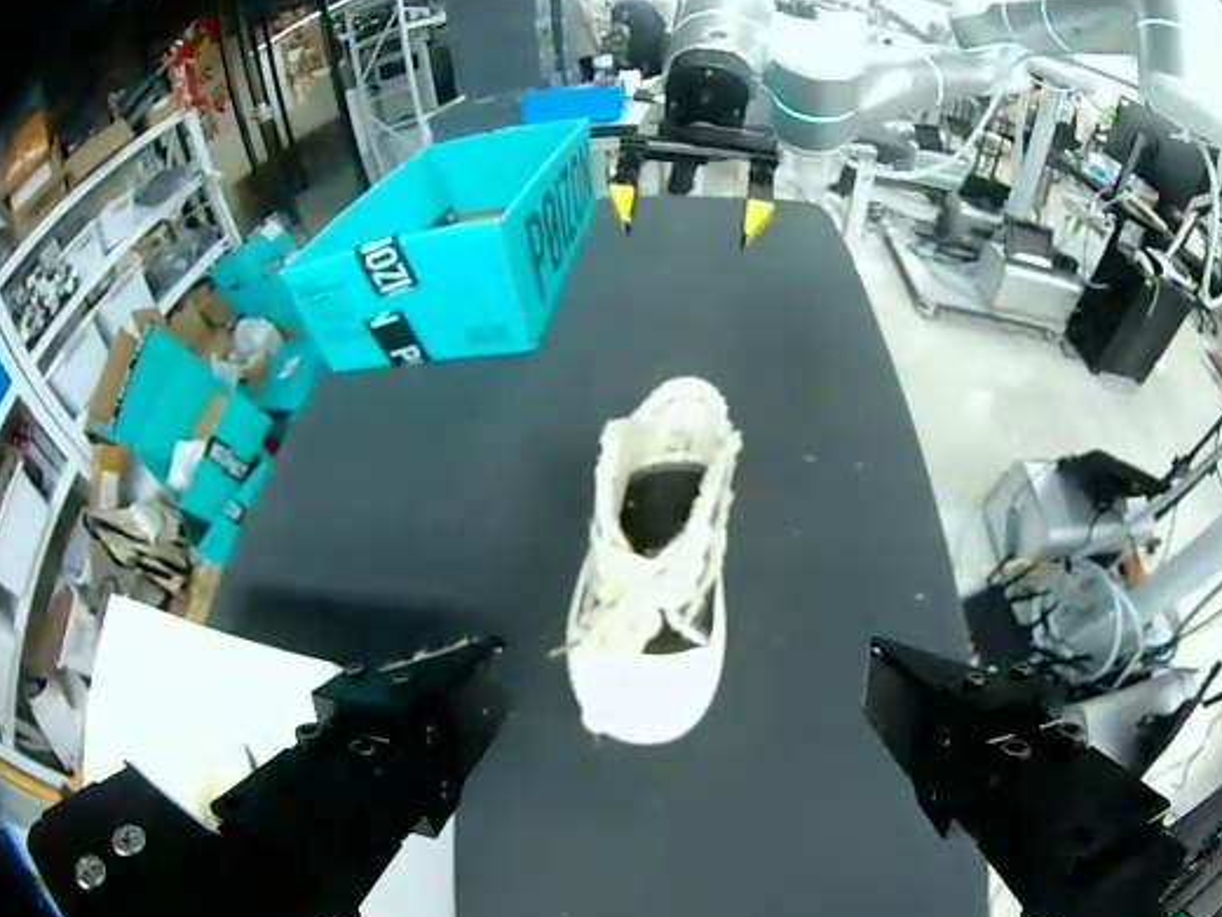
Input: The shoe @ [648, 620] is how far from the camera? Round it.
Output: roughly 26 cm
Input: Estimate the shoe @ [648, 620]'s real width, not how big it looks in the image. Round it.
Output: roughly 8 cm
